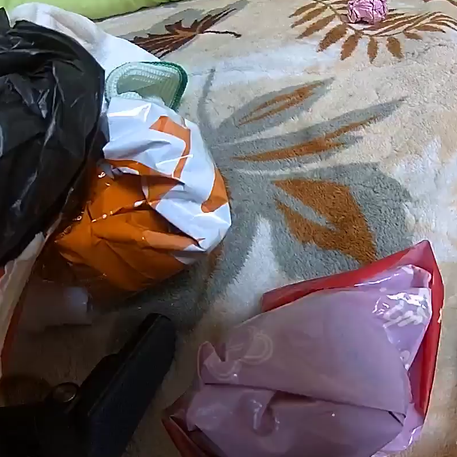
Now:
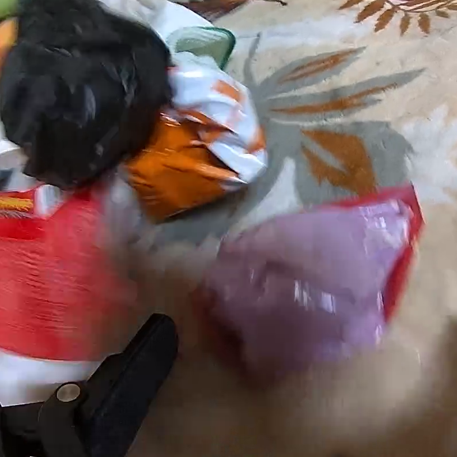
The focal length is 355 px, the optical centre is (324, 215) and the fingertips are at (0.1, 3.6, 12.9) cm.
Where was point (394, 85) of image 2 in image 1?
[374, 119]
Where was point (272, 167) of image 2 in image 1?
[243, 230]
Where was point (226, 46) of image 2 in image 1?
[177, 84]
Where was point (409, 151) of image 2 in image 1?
[406, 198]
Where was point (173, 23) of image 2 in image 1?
[115, 57]
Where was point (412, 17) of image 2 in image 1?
[379, 41]
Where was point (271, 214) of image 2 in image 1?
[252, 292]
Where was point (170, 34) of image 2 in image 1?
[112, 70]
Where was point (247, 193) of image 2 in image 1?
[216, 266]
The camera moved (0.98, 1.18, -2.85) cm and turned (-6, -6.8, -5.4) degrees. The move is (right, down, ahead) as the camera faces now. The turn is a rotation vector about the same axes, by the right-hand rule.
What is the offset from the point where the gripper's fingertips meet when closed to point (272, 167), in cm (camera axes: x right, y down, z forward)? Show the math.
Same point in image 1: (243, 230)
Lens distortion: small
Corrected for the turn = (243, 230) rotated by (6, 6.8, 5.4) degrees = (287, 187)
Disparity in y = 187 - 167 = 20 px
Pixels from centre = 187 - 215 = -28 px
Depth = (focal length × move down - pixels from centre × move ahead) / disparity = (355 × 1.18 - (-28) × (-2.85)) / 20 = (418.9 - 79.8) / 20 = 339.1 / 20 = 17.0 cm
Right of the camera = (x - centre x) × depth / focal length = (272 - 324) × 17.0 / 355 = -2.5 cm
Down from the camera = (y - centre y) × depth / focal length = (167 - 215) × 17.0 / 355 = -2.3 cm
From the fingertips = (right, down, depth) - fingertips = (-2.5, -2.3, 17.0) - (0.1, 3.6, 12.9) = (-2.6, -5.9, 4.1) cm
Would closing now pinch that exact spot? no
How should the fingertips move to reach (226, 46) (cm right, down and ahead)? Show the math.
Same point in image 1: (177, 84)
Lens distortion: too large to triangulate
Estimated depth ≈ 17.7 cm
Right of the camera ≈ -5.5 cm
Down from the camera ≈ -9.5 cm
From the fingertips = (right, down, depth) - fingertips = (-5.5, -9.5, 17.7) - (0.1, 3.6, 12.9) = (-5.6, -13.1, 4.8) cm
Would closing now pinch that exact spot? no
